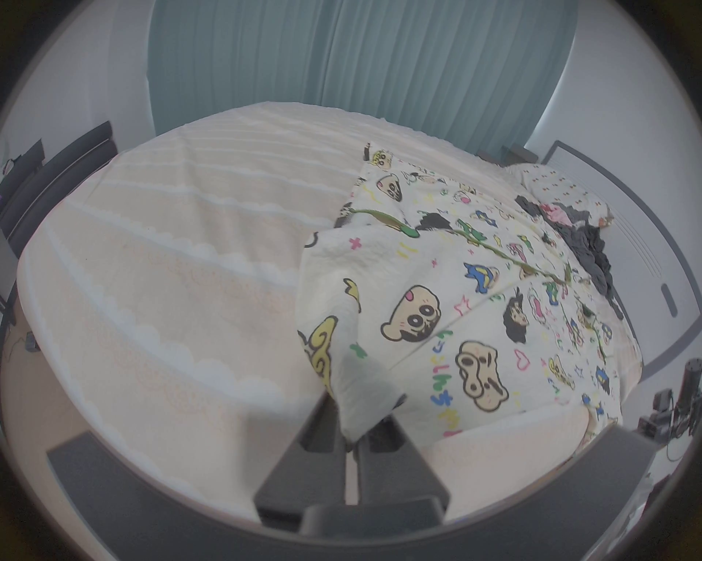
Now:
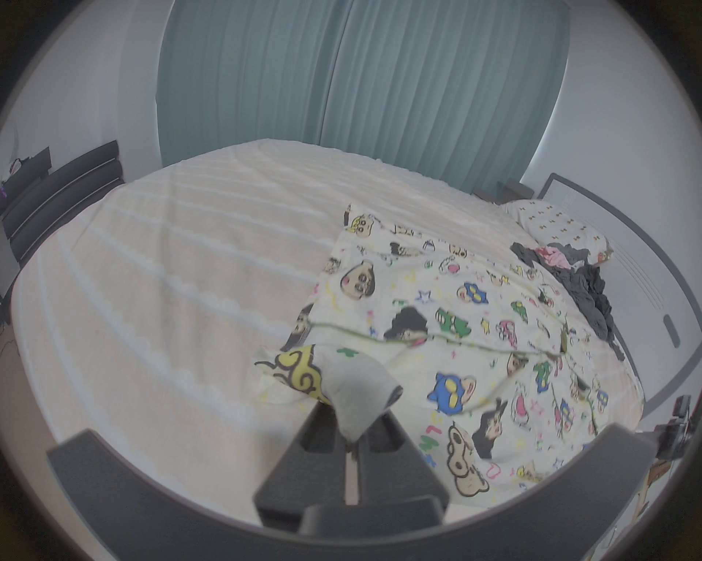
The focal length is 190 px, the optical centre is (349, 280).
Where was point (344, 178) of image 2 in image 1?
[353, 130]
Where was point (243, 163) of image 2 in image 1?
[252, 119]
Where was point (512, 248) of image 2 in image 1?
[517, 200]
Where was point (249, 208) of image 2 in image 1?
[271, 148]
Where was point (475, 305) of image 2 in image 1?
[487, 224]
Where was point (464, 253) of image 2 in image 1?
[473, 191]
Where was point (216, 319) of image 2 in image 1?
[260, 217]
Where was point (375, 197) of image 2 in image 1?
[386, 145]
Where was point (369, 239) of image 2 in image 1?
[388, 170]
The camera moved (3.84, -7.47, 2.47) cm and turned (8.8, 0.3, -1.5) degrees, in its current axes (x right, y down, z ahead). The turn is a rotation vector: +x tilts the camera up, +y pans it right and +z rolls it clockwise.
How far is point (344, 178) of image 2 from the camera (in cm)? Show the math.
Match in image 1: (353, 130)
Lens distortion: too large to triangulate
Depth by eye ≈ 54.9 cm
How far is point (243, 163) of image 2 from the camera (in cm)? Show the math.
Match in image 1: (252, 119)
Lens distortion: too large to triangulate
Depth by eye ≈ 50.5 cm
